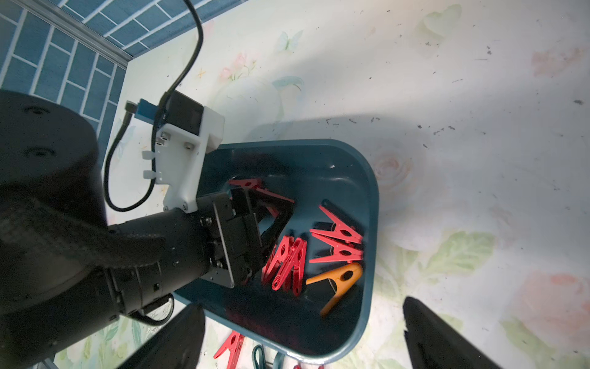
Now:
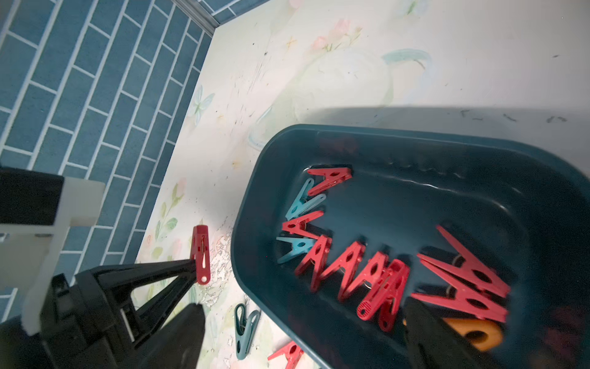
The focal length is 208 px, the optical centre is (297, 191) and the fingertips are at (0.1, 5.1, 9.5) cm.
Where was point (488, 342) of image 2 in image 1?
[353, 277]
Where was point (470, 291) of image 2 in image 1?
[341, 246]
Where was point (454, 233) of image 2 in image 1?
[329, 208]
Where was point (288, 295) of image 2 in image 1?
[221, 292]
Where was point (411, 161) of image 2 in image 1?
[299, 163]
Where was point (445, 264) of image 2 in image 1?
[326, 231]
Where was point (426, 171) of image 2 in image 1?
[309, 168]
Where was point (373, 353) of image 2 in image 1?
[291, 316]
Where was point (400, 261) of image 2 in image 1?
[299, 238]
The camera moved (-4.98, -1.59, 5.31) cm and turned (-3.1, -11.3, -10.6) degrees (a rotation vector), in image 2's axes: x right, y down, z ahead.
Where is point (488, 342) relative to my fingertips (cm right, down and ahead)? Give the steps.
Same point in image 1: (353, 277)
Lens distortion: small
With the camera's turn undone = (353, 277) rotated by (3.1, 11.3, 10.6) degrees = (381, 282)
Disparity in x = 381 - 488 = -107 px
Pixels from centre = 381 - 297 = 84 px
Depth = (focal length * move right - pixels from centre * move ahead) / disparity = (208 * (-4.98) - 84 * 5.31) / (-107) = (-1035.84 - 446.04) / (-107) = -1481.88 / (-107) = 13.8 cm
Right of the camera: about 12.7 cm
Down from the camera: about 9.4 cm
Offset = (right, down, depth) - fingertips = (12.7, 9.4, 13.8) - (0.1, 5.1, 9.5) = (12.6, 4.3, 4.3) cm
Is that point where the fingertips would close? no
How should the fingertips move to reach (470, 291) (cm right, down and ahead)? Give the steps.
Same point in image 1: (341, 246)
Lens distortion: small
With the camera's turn undone = (341, 246) rotated by (3.1, 11.3, 10.6) degrees = (374, 248)
Disparity in x = 374 - 470 = -96 px
Pixels from centre = 374 - 297 = 77 px
Depth = (focal length * move right - pixels from centre * move ahead) / disparity = (208 * (-4.98) - 77 * 5.31) / (-96) = (-1035.84 - 408.87) / (-96) = -1444.71 / (-96) = 15.0 cm
Right of the camera: about 12.5 cm
Down from the camera: about 6.8 cm
Offset = (right, down, depth) - fingertips = (12.5, 6.8, 15.0) - (0.1, 5.1, 9.5) = (12.4, 1.7, 5.5) cm
Is that point where the fingertips would close? no
